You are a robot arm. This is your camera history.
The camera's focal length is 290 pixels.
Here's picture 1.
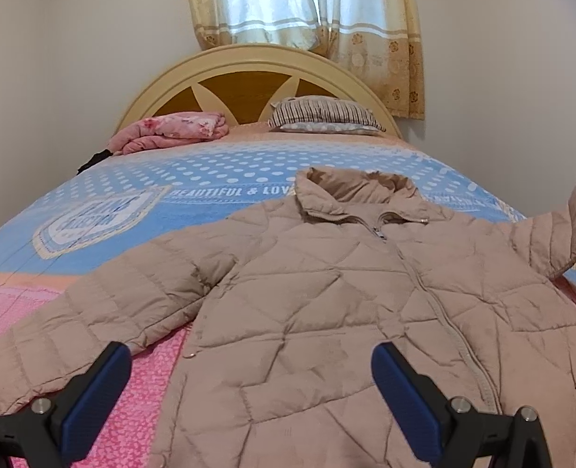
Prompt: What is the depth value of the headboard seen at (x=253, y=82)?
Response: About 1595 millimeters.

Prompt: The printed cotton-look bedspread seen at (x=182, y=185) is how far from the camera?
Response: About 694 millimeters.

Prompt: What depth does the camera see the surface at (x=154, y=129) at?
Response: About 1181 millimeters.

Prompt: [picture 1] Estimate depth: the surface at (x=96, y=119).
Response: About 1607 millimeters.

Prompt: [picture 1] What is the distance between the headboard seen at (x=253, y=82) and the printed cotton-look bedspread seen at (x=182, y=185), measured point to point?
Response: About 1220 millimeters.

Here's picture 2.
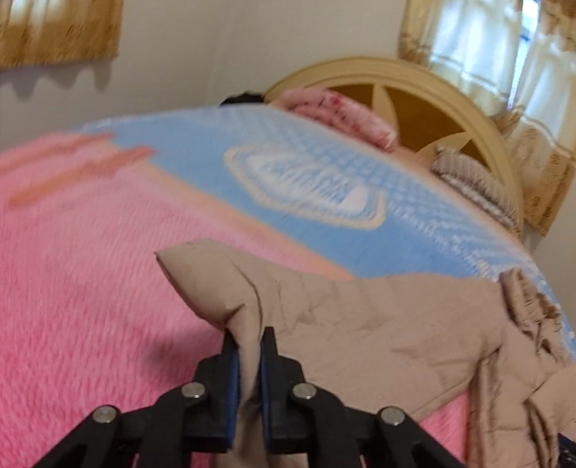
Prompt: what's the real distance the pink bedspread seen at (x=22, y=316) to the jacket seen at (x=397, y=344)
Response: About 310 millimeters.

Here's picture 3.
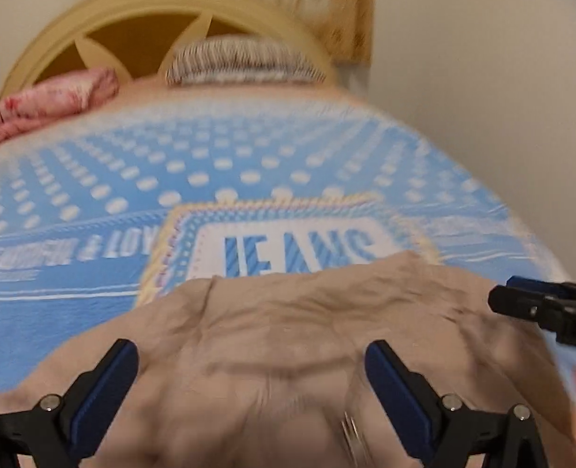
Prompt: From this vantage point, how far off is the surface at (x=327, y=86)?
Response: About 1102 millimeters.

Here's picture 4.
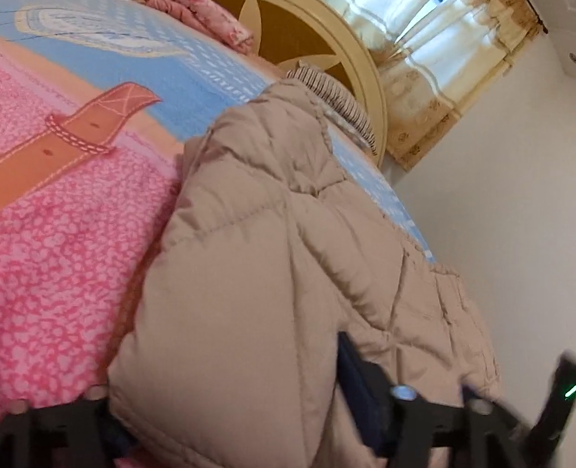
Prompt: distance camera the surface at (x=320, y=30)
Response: About 1352 millimeters.

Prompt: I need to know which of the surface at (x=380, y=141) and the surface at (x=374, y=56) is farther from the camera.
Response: The surface at (x=380, y=141).

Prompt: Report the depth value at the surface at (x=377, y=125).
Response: About 1695 millimeters.

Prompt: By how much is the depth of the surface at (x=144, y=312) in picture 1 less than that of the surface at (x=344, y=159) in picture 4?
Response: 403 millimeters.

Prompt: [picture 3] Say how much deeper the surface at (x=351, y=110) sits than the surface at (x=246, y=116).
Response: About 142 millimeters.

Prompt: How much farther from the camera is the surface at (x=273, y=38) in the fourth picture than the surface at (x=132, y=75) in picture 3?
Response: 284 millimeters.

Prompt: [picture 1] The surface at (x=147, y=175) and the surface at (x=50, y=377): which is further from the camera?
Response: The surface at (x=147, y=175).

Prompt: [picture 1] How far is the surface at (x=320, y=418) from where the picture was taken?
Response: About 159 millimeters.

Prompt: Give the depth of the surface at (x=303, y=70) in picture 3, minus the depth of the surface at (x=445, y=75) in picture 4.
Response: -430 millimeters.

